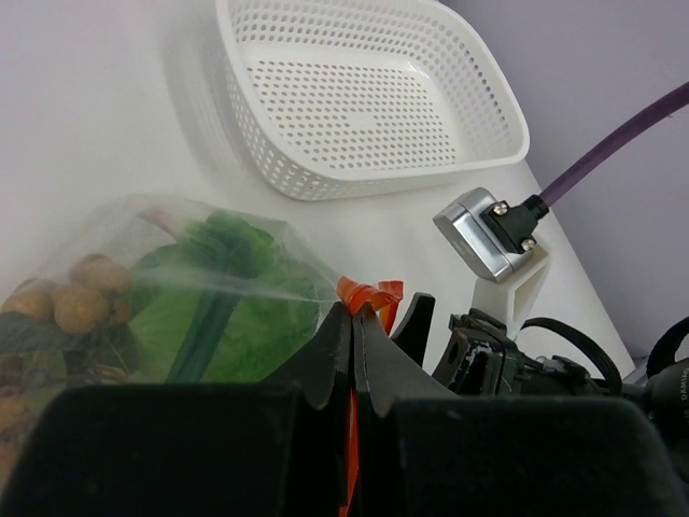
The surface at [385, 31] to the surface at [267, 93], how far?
Roughly 19.3 centimeters
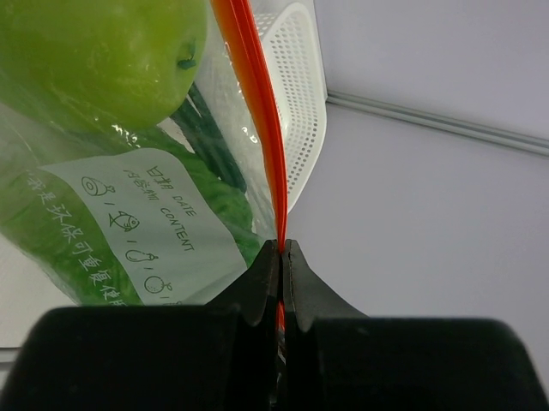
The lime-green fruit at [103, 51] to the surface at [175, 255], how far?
Roughly 9.8 centimeters
